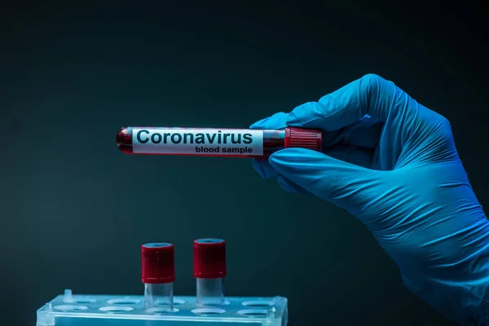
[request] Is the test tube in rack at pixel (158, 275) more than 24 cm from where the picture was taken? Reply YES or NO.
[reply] YES.
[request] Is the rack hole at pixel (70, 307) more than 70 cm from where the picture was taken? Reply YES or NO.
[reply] NO.
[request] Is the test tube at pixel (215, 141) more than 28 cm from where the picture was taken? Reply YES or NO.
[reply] YES.
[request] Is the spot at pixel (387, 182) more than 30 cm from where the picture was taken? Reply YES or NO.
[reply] YES.
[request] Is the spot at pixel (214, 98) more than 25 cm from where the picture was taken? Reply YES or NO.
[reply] YES.
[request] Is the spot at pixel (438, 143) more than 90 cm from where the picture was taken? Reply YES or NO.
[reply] NO.
